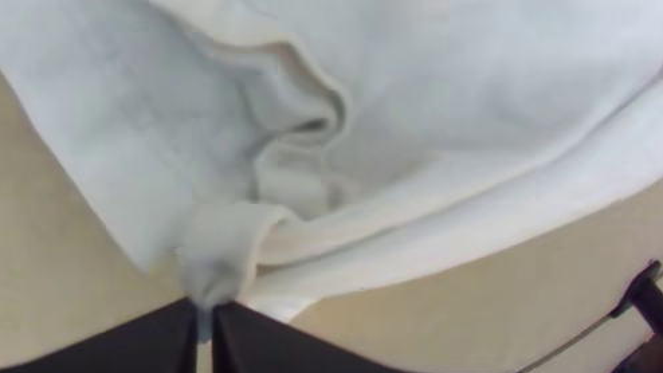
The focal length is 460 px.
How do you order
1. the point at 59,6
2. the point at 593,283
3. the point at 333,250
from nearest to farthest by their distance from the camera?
the point at 59,6 < the point at 333,250 < the point at 593,283

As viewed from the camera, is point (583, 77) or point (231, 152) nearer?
point (231, 152)

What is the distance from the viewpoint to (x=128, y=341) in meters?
0.065

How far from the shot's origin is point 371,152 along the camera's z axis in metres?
0.137

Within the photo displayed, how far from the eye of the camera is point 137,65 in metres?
0.103

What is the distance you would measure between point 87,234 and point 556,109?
0.545 feet

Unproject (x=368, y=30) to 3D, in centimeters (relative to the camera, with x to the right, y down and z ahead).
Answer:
(1.1, -4.1, 12.0)

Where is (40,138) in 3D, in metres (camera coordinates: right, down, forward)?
(-0.074, -0.013, 0.103)

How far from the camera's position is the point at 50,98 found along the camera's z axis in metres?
0.097

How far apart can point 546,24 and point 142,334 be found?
150 millimetres

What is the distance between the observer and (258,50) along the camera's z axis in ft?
0.362

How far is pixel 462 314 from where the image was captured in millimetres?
231

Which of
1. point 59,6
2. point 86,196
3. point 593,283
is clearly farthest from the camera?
point 593,283

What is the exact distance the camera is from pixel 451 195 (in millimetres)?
150

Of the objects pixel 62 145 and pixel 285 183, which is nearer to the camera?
pixel 62 145

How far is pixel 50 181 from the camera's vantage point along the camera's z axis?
0.362ft

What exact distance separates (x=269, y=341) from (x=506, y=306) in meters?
0.212

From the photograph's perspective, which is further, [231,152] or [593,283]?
[593,283]

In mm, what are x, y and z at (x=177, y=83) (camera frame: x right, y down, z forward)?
(-38, -26, 109)

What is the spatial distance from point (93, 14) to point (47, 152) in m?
0.040

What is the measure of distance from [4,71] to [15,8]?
17mm

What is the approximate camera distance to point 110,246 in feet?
0.425

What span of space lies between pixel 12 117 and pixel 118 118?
0.029m
